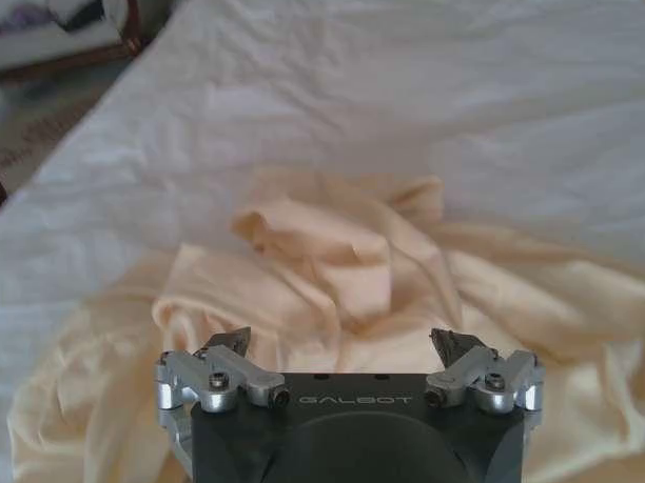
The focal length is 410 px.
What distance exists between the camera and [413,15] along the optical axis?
839 millimetres

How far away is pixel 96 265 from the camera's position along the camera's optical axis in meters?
0.472

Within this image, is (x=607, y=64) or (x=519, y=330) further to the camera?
(x=607, y=64)

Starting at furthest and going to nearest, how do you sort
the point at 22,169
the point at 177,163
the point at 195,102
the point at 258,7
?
the point at 22,169 → the point at 258,7 → the point at 195,102 → the point at 177,163

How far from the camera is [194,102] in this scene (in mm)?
732

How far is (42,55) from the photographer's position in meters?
2.795

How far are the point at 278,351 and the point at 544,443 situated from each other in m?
0.169

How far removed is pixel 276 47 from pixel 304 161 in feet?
1.400

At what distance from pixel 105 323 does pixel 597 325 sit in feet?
1.206

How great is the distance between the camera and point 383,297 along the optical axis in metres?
0.294

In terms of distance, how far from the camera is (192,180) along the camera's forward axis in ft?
1.849

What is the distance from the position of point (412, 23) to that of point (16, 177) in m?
2.304

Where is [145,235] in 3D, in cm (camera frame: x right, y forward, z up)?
(-21.3, 49.6, 0.8)

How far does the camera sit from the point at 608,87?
0.499 m

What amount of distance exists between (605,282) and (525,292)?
0.057 metres

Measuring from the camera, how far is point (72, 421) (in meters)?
0.298

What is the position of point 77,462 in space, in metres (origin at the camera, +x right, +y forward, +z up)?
(-0.173, 0.287, -0.156)

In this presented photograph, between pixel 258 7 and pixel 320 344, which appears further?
pixel 258 7

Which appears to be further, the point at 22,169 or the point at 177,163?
the point at 22,169

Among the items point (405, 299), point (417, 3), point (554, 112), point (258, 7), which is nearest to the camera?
point (405, 299)

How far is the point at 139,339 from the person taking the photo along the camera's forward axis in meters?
0.312

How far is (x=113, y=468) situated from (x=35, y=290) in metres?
0.311

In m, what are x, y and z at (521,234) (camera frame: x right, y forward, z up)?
(0.176, 0.365, 0.007)
